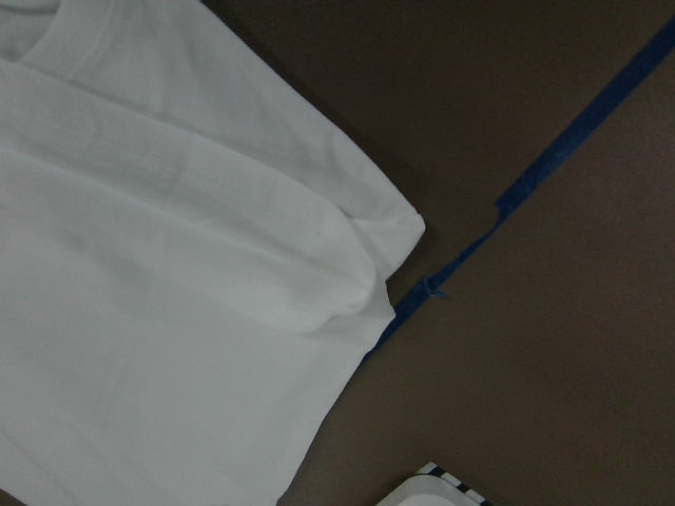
**Let me check the distance from point [206, 466] to point [644, 458].
a: 26.7 cm
b: 50.1 cm**
a

**Let me check the distance from point [519, 134] to point [259, 345].
a: 36.5 cm
b: 17.8 cm**
b

**Let me check the distance from point [5, 333] to point [240, 43].
a: 23.8 cm
b: 16.3 cm
c: 34.7 cm**
a

**Which is further into the scene, point [240, 43] or point [644, 458]?
a: point [644, 458]
b: point [240, 43]**
a

**Range to point [5, 333]?
a: 30.9 cm
b: 14.5 cm
c: 3.2 cm
d: 6.8 cm**
a

